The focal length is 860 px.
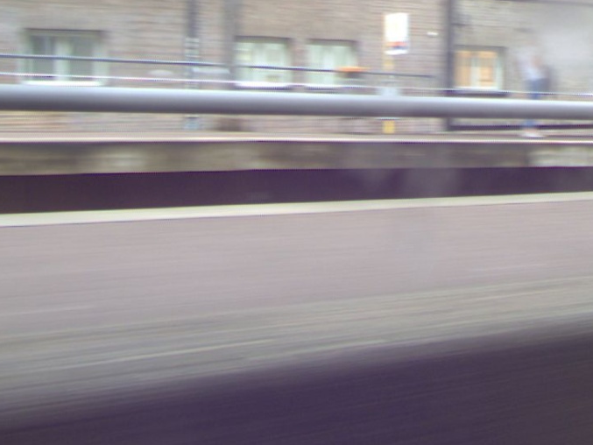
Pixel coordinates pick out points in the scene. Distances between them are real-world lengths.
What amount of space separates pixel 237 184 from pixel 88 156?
2.08 m

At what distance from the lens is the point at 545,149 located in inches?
472

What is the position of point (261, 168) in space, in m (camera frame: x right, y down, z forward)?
(-0.41, -0.67, 10.99)

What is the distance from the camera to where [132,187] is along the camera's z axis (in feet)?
34.1

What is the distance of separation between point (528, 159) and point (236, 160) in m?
4.31

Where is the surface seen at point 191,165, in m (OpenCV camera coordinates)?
(-1.16, -0.64, 9.96)

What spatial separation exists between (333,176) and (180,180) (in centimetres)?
202

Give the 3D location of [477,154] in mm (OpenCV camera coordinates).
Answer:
(2471, -882, 11465)

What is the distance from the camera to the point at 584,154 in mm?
12226

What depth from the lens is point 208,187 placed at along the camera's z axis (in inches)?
426

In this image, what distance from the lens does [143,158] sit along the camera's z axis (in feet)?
31.9

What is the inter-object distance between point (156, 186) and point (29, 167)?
1640mm

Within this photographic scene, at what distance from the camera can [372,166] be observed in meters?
11.6

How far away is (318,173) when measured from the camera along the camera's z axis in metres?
11.3

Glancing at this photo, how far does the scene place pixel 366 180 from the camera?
11.7 meters

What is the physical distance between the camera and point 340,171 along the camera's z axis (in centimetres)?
1148
